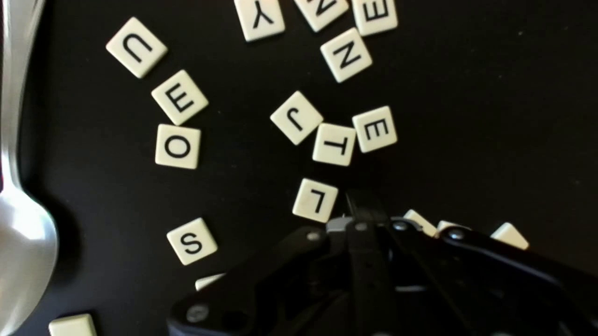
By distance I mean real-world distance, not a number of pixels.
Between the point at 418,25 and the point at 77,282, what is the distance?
0.207 m

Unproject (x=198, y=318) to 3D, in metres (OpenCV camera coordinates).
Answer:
(-0.025, 0.036, 0.083)

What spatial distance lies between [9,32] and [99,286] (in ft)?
0.395

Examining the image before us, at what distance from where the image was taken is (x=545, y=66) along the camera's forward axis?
0.564ft

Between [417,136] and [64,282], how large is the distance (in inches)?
7.44

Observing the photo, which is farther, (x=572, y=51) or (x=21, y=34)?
(x=572, y=51)

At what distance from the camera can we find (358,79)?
164 mm

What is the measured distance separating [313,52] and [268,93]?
0.028m

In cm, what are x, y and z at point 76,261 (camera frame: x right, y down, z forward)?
(-11.0, 4.4, 16.7)

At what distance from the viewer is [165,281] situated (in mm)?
174

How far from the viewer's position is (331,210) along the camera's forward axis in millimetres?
175

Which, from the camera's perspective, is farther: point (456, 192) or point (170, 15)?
point (456, 192)

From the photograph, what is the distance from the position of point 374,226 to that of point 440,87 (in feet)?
0.273

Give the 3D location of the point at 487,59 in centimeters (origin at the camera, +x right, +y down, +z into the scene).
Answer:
(9.1, -5.4, 16.8)

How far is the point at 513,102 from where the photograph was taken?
174mm

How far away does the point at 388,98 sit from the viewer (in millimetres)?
167

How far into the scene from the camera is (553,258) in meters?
0.194

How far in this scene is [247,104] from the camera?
0.161 m

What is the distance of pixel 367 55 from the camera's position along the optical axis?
0.528ft

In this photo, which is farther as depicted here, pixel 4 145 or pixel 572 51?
pixel 572 51

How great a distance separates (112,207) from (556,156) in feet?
0.747
